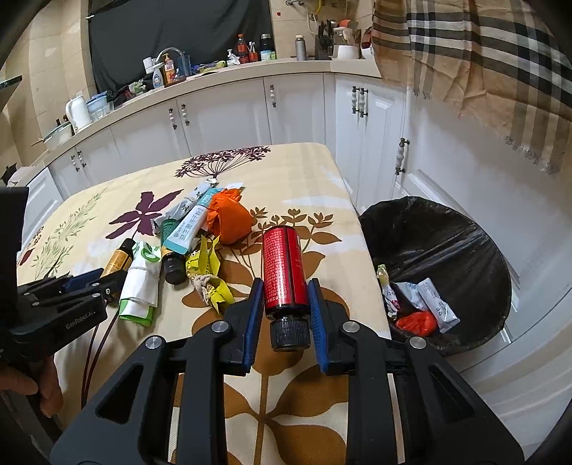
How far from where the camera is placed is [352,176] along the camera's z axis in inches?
39.71

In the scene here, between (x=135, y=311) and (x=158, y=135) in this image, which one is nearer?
(x=135, y=311)

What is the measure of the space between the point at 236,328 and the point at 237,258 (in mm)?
111

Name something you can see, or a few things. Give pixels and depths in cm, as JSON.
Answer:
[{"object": "bin", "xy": [447, 250], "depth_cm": 31.1}]

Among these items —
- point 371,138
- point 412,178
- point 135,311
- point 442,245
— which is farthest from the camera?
point 371,138

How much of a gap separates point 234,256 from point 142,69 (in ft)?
5.969

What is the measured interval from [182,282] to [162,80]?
1.712 metres

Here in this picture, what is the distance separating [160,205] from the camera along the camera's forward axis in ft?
0.899

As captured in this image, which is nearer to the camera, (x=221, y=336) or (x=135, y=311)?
(x=221, y=336)

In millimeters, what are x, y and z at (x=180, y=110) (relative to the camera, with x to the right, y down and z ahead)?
(-529, -592, 875)

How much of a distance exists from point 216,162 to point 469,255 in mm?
461

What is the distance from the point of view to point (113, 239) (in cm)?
22.7

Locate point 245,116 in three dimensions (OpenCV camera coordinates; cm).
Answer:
(-20.8, -56.4, 97.0)

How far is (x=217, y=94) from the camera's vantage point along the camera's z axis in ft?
2.842

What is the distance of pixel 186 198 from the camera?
0.249m

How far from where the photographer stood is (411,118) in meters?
0.472

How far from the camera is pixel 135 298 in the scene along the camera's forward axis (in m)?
0.135

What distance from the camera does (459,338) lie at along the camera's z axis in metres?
0.231
